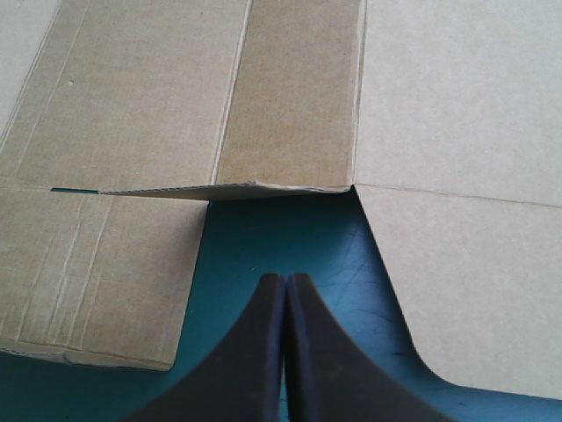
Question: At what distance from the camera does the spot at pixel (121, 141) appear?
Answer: 12.4 inches

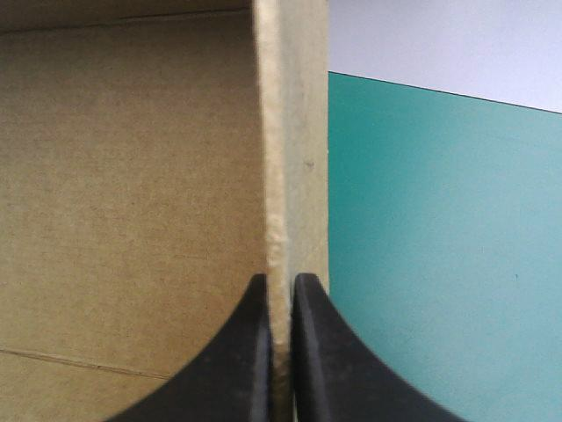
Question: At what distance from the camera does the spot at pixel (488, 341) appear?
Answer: 16.1 inches

